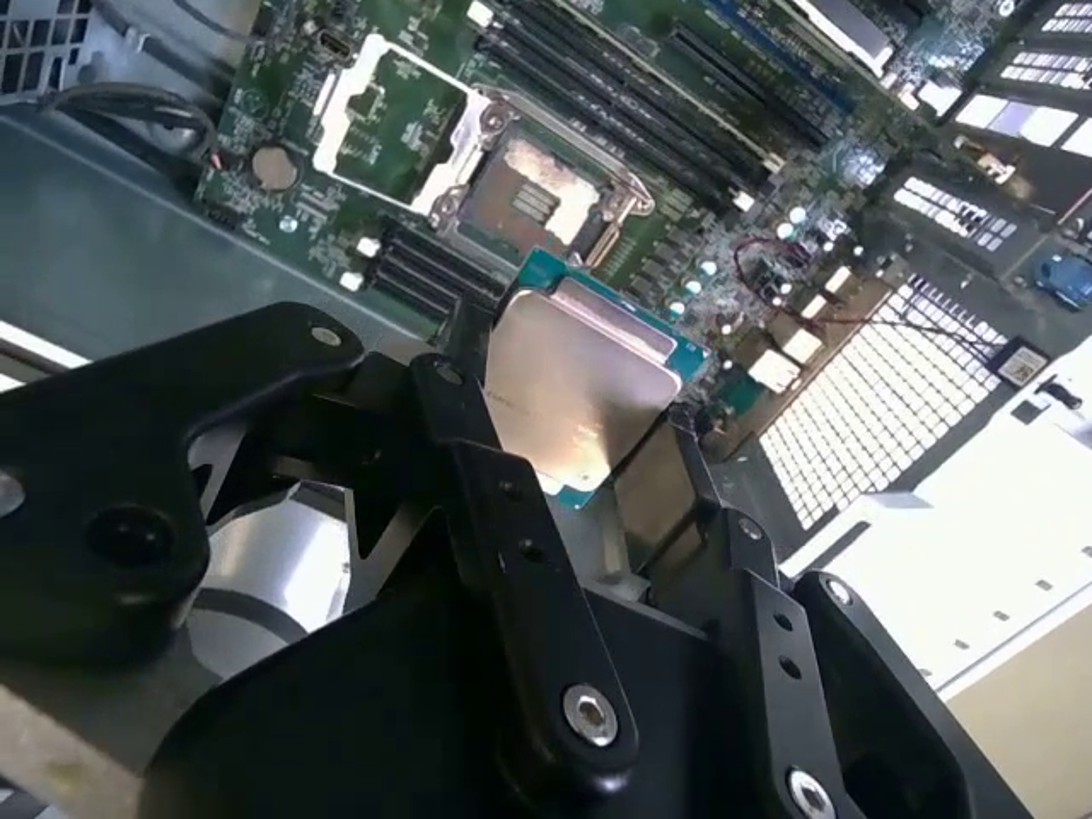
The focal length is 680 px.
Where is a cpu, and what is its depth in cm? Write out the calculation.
Position in the image: (567, 384)
Edges: (493, 329), (644, 432)
Size in the image = √((644 − 493)² + (432 − 329)²) = 183 px
Real size ≈ 4.1 cm
Distance from the camera = focal length × real size / size in the image = 680 × 4.1 / 183 = 15.2 cm
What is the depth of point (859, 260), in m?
0.339
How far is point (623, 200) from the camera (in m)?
0.330
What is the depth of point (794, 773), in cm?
6.7
